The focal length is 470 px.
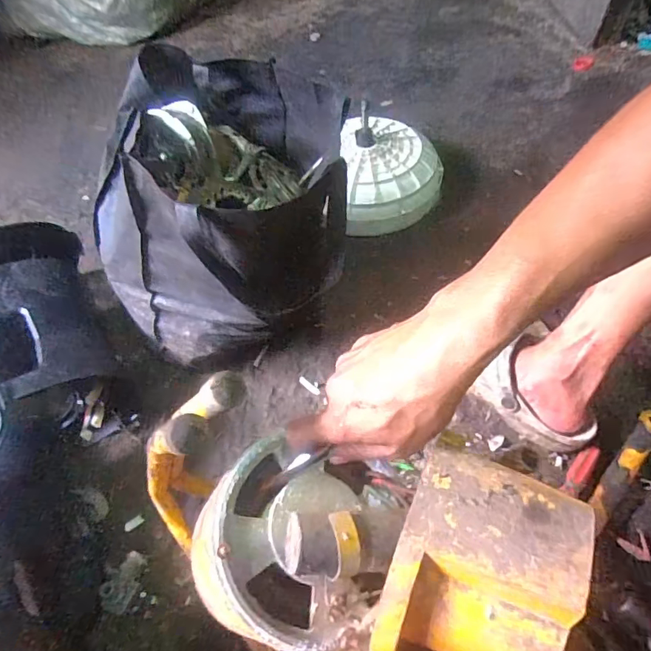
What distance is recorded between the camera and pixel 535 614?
0.266 m

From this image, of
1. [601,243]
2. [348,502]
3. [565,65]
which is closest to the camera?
[601,243]

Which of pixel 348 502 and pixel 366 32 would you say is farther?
pixel 366 32

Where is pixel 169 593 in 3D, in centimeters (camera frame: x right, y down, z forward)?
(-18.3, 31.2, 55.0)

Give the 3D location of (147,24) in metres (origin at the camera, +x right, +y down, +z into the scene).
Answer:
(-0.536, -0.904, 1.416)

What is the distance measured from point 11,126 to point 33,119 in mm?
55

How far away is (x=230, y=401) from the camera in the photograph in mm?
295

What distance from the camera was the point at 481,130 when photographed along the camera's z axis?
107.1cm

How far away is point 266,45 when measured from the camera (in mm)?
1476

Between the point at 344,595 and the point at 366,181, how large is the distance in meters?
0.683

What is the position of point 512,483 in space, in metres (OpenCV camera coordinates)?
(0.115, 0.097, 0.290)

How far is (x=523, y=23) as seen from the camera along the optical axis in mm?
1355

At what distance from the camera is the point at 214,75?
616mm

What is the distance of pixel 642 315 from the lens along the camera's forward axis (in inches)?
20.80

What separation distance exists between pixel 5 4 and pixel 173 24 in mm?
560

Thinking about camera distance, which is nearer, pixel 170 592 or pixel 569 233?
pixel 569 233

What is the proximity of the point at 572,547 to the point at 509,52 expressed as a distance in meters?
1.376

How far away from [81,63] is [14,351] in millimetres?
1218

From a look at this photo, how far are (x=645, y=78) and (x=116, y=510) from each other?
1.459 m

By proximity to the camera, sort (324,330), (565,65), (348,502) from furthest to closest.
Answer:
(565,65) > (324,330) > (348,502)

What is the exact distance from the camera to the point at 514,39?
1.318m

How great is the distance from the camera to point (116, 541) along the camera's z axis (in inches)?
22.50

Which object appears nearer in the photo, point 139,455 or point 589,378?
point 589,378
